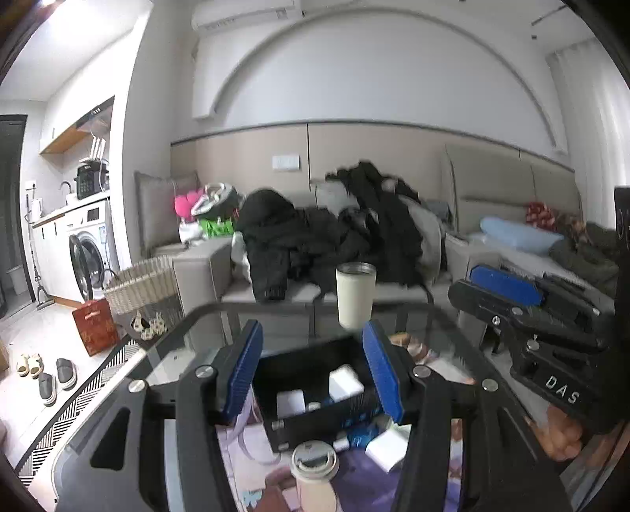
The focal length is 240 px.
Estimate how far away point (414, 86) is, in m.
1.28
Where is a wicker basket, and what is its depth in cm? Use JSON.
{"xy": [145, 288], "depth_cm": 93.3}
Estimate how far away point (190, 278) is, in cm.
86.2
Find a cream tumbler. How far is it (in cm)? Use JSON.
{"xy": [355, 278], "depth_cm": 46.9}
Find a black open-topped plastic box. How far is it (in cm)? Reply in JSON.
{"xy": [305, 368], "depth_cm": 34.8}
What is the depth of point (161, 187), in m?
1.24
